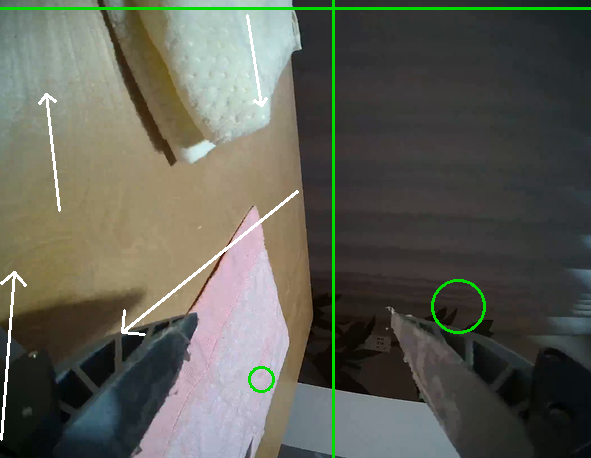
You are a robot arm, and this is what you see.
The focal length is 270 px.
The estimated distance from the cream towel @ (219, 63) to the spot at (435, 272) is 1.387 m.
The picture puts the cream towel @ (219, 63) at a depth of 0.142 m.
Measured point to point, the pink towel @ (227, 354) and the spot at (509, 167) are 1.151 m apart.
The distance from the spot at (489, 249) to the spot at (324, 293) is 0.863 m.
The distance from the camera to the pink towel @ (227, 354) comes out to 0.282 m.
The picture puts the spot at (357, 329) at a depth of 1.276 m.
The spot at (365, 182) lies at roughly 1.109 m from the camera.
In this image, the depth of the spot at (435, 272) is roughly 1.283 m.
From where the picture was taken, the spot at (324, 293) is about 1.544 m away.
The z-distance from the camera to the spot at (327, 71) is 0.911 m.
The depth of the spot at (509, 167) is 0.930 m.
